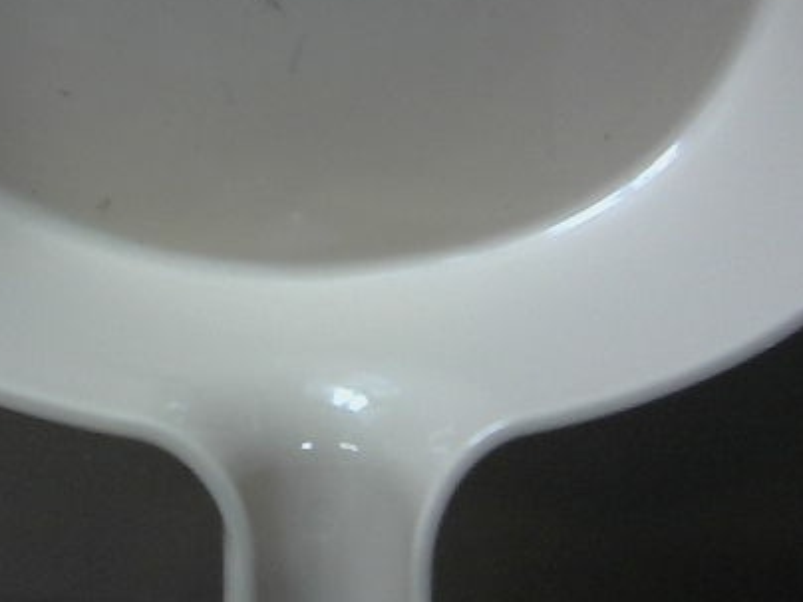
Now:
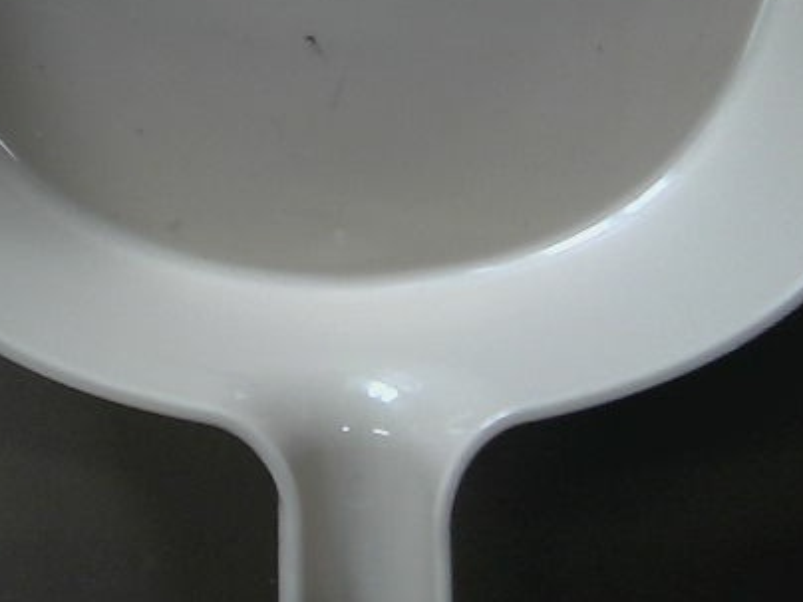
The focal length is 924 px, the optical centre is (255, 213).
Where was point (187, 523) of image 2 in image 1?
hidden
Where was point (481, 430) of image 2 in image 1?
moved
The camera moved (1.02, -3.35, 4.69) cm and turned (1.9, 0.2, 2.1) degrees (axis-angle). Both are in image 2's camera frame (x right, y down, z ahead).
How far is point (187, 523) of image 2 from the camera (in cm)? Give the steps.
Same point in image 1: hidden, so can't triangulate
Depth by eye ≈ 22.1 cm
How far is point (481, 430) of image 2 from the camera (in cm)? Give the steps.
Same point in image 1: it moved, so can't triangulate
Depth by eye ≈ 18.3 cm
